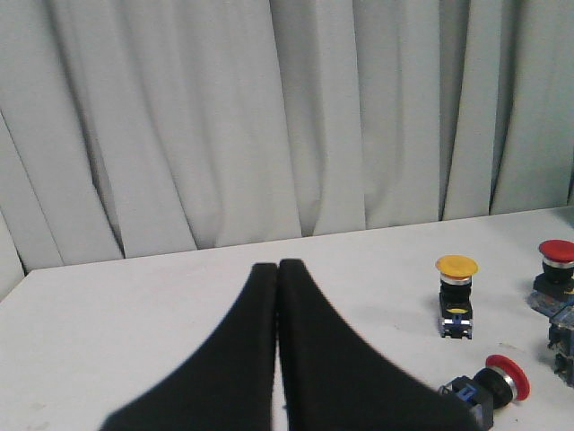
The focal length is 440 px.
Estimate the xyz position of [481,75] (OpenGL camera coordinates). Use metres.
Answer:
(0.266, 0.164, -0.609)

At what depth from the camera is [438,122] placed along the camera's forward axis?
636 millimetres

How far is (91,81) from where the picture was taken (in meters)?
0.556

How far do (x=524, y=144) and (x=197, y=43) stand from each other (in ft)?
1.593

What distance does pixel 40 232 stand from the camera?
0.643 metres

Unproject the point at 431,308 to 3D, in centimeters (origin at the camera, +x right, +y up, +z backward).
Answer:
(16.5, -12.8, -50.4)

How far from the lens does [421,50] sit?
1.945 ft

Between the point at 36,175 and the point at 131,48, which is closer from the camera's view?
the point at 131,48

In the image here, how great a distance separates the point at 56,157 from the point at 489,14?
60.2cm

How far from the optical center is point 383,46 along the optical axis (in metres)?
0.592

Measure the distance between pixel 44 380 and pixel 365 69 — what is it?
0.526 meters

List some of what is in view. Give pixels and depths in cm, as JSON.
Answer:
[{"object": "yellow button", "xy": [456, 266], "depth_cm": 42.9}]

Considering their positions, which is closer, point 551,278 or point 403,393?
point 403,393

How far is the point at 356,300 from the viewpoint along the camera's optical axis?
53.3 cm

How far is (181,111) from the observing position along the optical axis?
593 mm

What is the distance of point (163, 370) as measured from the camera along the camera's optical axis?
0.441m

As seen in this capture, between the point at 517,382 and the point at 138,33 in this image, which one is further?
the point at 138,33

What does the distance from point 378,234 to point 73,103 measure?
1.551ft
